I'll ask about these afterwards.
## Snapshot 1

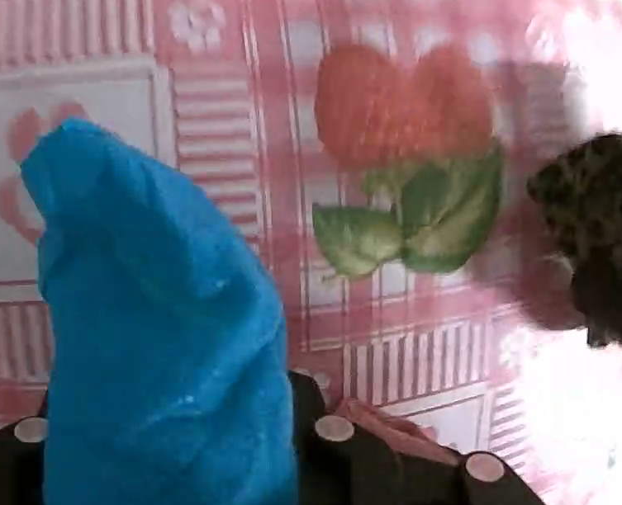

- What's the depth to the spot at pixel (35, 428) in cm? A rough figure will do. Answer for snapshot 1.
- 7 centimeters
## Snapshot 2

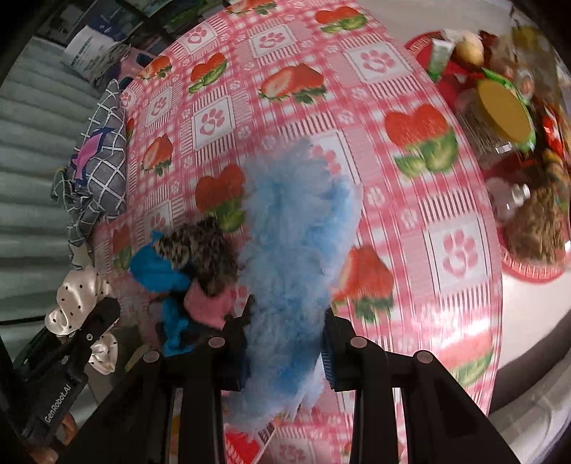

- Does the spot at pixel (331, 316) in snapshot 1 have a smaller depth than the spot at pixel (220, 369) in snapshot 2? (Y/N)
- N
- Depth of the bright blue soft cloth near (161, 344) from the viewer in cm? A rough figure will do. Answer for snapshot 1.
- 7 centimeters
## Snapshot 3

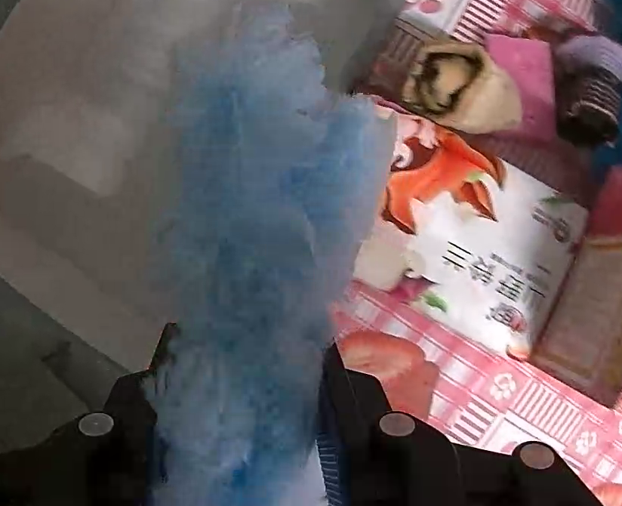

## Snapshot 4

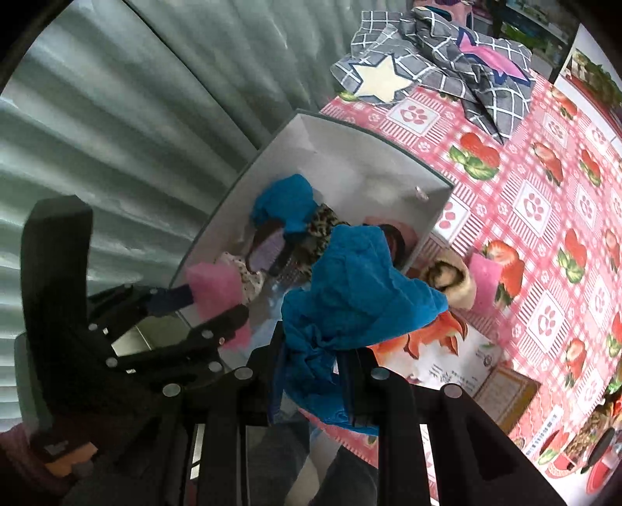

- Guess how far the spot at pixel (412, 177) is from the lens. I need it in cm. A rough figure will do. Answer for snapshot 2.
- 18 centimeters
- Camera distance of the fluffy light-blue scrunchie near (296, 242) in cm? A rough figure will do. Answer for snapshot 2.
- 9 centimeters
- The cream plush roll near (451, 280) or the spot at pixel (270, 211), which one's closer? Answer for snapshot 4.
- the cream plush roll near (451, 280)
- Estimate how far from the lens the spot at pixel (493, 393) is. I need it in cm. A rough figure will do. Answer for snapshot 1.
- 20 centimeters
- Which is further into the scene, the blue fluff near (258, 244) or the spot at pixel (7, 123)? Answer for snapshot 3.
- the spot at pixel (7, 123)
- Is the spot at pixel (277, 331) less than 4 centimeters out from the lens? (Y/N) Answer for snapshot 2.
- N
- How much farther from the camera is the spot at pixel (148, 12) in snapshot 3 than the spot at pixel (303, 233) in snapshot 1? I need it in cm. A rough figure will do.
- 12 centimeters
